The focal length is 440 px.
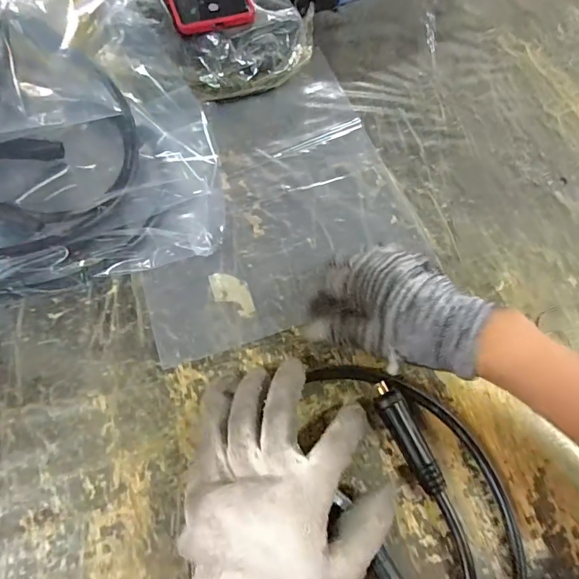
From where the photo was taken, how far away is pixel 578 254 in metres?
0.409

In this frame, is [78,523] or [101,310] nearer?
[78,523]

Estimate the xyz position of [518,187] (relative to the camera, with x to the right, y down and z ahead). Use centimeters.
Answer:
(23.0, -10.4, 43.2)

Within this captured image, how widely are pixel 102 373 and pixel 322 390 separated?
17.0cm

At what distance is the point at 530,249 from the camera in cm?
40.8

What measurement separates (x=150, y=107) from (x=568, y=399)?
1.325 feet

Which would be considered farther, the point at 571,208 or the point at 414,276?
the point at 571,208

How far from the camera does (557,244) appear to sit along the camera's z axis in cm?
41.1

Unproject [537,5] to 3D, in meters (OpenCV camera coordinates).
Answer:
(0.330, -0.377, 0.542)

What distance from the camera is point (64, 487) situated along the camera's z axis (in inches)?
12.79

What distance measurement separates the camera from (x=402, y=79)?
1.567 feet

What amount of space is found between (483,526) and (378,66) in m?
0.451

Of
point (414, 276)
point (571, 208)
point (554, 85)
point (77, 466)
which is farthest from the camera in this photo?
point (554, 85)

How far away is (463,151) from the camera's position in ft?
1.464

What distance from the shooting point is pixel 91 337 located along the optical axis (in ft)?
1.182

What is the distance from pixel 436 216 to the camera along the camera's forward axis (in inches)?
16.39

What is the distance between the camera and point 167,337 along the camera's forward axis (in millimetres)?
362

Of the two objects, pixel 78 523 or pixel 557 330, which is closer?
pixel 78 523

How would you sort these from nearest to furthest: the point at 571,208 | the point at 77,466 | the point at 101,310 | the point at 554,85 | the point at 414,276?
the point at 414,276 → the point at 77,466 → the point at 101,310 → the point at 571,208 → the point at 554,85

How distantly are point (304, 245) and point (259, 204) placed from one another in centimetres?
6.0

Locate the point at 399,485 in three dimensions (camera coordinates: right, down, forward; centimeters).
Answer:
(7.9, 13.8, 33.4)

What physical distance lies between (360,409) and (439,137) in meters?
0.291

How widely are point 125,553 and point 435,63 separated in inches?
21.40
